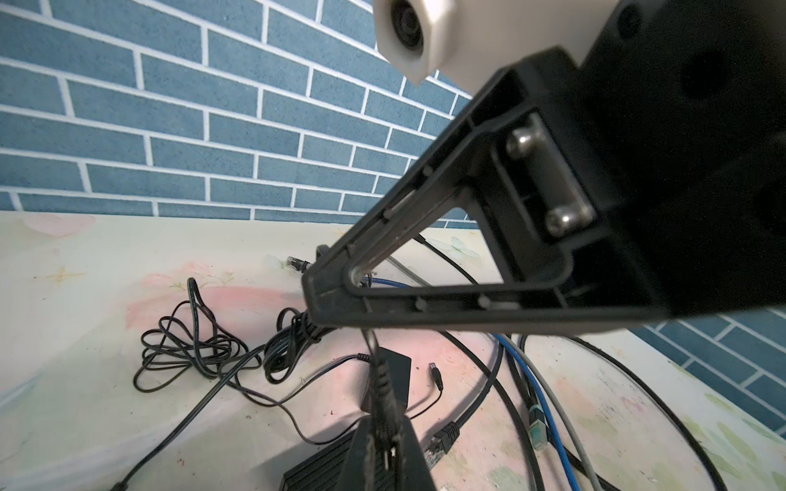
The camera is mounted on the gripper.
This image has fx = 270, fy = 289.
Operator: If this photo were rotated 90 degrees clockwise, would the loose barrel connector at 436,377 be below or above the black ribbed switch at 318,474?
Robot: Below
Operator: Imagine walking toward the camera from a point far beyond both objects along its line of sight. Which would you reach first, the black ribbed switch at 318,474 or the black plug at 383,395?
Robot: The black ribbed switch
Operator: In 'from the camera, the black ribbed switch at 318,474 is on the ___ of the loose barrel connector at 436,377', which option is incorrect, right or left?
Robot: Right
